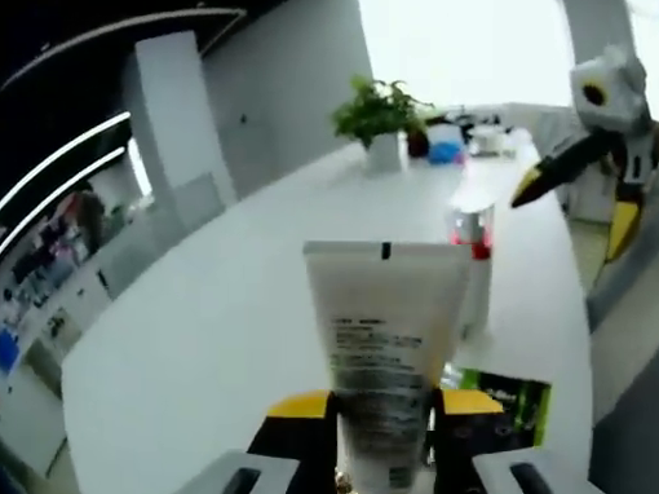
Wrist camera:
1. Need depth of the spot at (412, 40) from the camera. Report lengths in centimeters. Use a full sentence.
The distance between the lens and the spot at (412, 40) is 166.9 cm.
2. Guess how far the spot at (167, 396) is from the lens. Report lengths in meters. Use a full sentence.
The camera is separated from the spot at (167, 396) by 0.316 m.
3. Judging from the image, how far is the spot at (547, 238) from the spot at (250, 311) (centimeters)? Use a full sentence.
A straight line from the spot at (547, 238) to the spot at (250, 311) would be 53.4 cm long.
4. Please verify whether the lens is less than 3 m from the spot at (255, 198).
Yes.
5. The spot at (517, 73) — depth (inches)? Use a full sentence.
The spot at (517, 73) appears at a camera distance of 54.5 in.
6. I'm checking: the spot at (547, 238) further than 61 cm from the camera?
No.
